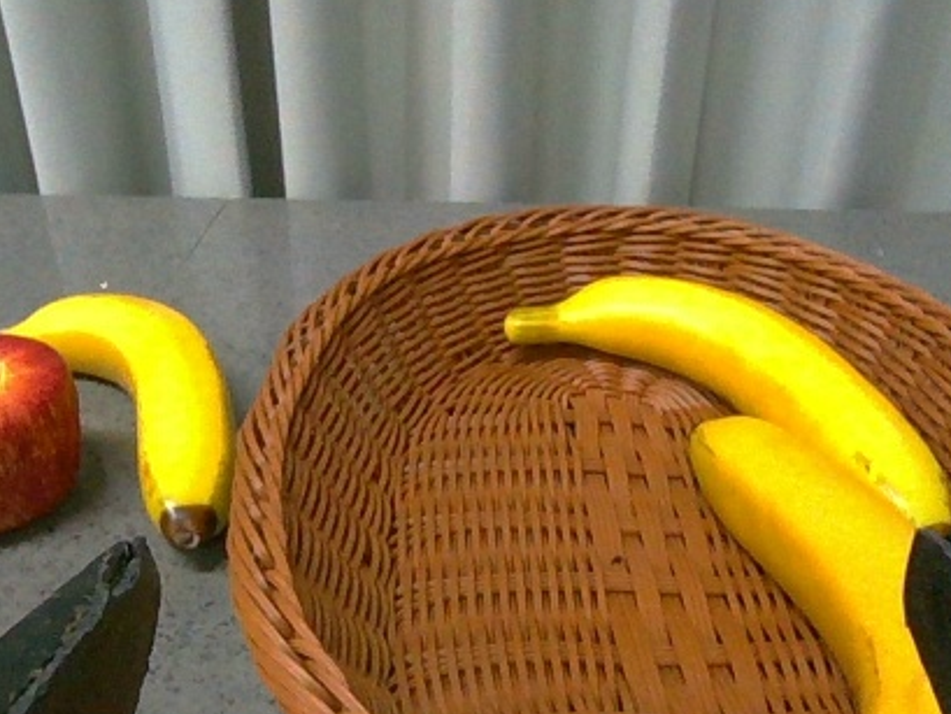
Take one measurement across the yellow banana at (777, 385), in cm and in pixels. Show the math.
Real span ≈ 15.9 cm
Opposite edges: (573, 294), (933, 456)
Span in the image = √((933 - 573)² + (456 - 294)²) = 395 px
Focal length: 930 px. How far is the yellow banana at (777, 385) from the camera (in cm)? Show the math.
Depth = focal length · real span / span in the image = 930 · 15.9 / 395 = 37.4 cm
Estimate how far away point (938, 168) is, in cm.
63.5
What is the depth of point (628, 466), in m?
0.353
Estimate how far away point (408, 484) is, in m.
0.345
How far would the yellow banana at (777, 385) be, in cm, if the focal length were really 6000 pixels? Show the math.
Depth = focal length · real span / span in the image = 6000 · 15.9 / 395 = 241.5 cm
